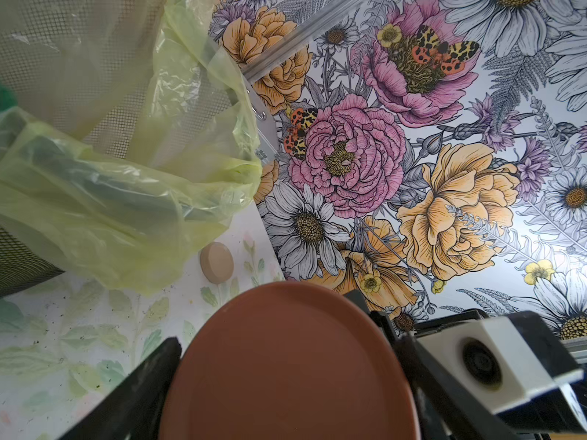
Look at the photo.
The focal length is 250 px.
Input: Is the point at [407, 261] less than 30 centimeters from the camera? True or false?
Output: False.
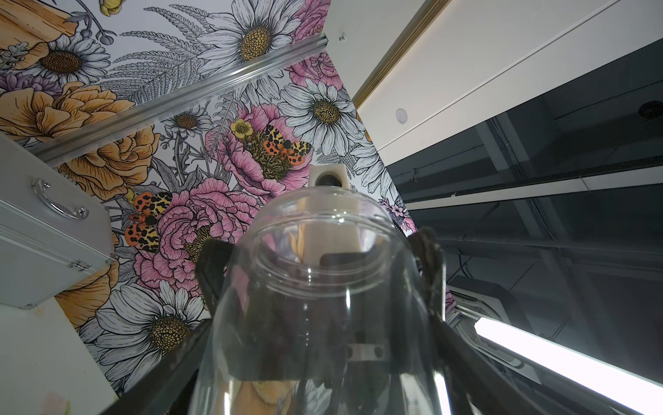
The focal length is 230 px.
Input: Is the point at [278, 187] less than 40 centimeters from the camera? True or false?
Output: False.
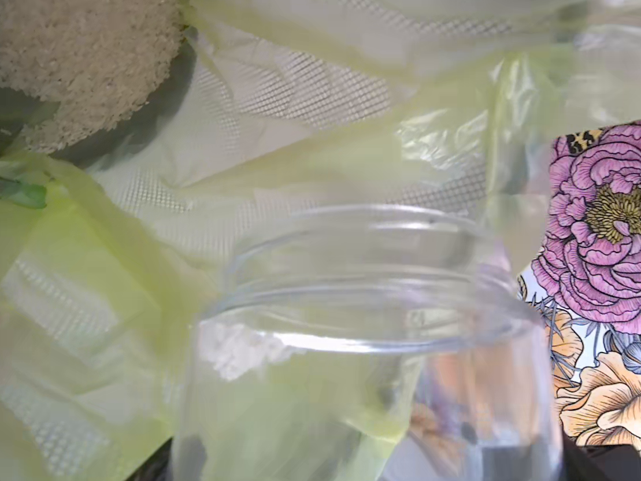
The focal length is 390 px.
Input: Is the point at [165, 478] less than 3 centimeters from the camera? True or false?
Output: False.
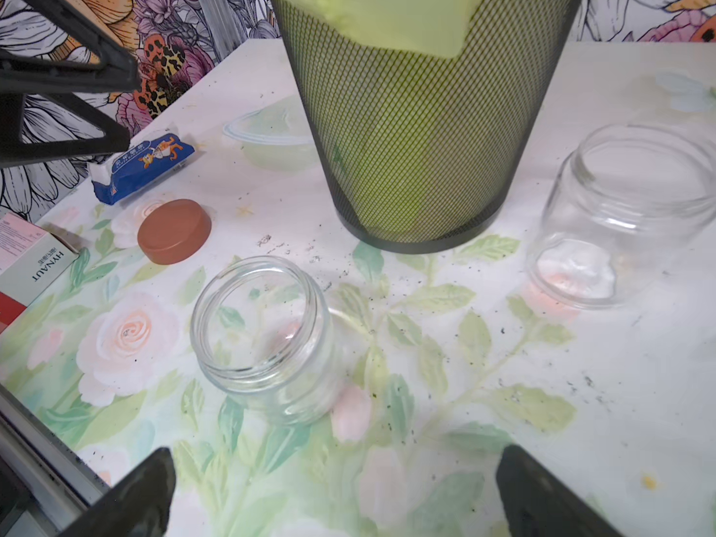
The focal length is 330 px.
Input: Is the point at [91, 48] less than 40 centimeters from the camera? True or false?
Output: True.
